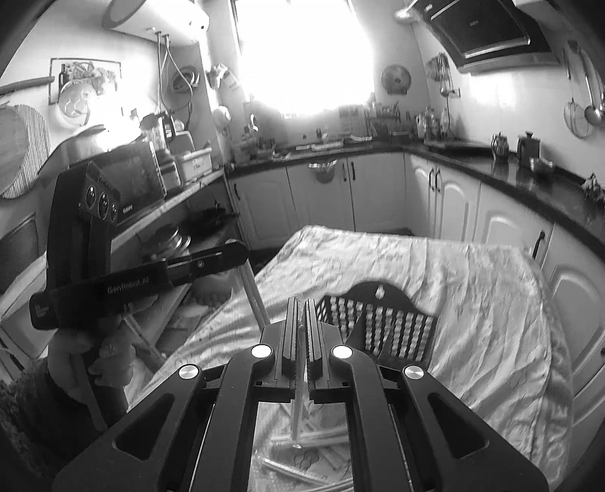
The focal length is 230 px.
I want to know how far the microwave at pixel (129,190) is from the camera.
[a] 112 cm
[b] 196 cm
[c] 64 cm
c
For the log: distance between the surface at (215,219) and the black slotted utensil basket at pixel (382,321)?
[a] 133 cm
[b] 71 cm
a
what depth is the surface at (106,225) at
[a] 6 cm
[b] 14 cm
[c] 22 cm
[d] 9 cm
b
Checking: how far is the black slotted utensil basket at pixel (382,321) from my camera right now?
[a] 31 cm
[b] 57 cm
a
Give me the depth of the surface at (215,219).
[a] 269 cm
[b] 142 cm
b
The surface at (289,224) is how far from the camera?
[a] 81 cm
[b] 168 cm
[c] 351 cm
b
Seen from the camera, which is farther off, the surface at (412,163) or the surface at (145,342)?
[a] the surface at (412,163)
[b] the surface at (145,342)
a
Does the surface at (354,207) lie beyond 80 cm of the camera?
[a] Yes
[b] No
a
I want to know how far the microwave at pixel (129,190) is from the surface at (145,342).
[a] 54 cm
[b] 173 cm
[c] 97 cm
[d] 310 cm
a
